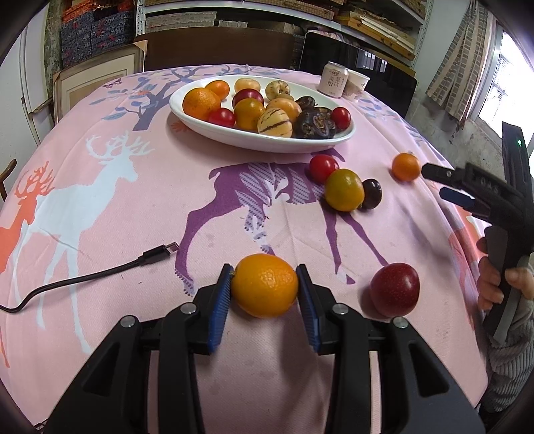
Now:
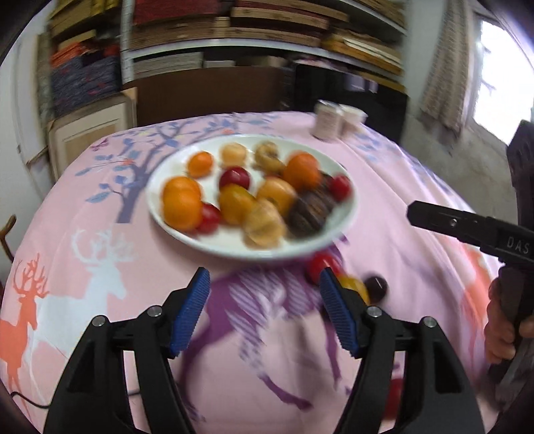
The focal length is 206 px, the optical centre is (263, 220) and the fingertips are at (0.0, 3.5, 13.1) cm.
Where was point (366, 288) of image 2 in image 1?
[363, 187]
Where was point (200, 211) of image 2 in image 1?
[218, 111]
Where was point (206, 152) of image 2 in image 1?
[223, 81]
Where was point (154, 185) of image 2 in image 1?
[174, 98]
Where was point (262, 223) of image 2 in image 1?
[273, 121]
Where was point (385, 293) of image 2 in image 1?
[380, 199]
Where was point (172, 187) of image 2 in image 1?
[194, 92]
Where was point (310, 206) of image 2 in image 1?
[316, 120]
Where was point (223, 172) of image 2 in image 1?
[238, 93]
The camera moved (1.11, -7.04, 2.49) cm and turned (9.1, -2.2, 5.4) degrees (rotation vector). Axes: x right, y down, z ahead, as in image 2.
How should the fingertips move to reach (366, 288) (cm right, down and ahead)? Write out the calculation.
Match in image 1: (363, 187)
Lens distortion: too large to triangulate
Depth by eye ≈ 14.9 cm
Right of the camera ≈ 8.5 cm
Down from the camera ≈ 5.6 cm
Offset = (right, down, depth) - fingertips = (8.5, 5.6, 14.9) - (0.0, 3.5, 13.1) = (8.5, 2.1, 1.8) cm
Is that point where the fingertips would close? no
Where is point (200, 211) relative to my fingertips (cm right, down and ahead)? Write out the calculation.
Match in image 1: (218, 111)
Lens distortion: too large to triangulate
Depth by eye ≈ 18.1 cm
Right of the camera ≈ -5.7 cm
Down from the camera ≈ -0.8 cm
Offset = (right, down, depth) - fingertips = (-5.7, -0.8, 18.1) - (0.0, 3.5, 13.1) = (-5.7, -4.3, 5.0) cm
Is that point where the fingertips would close? no
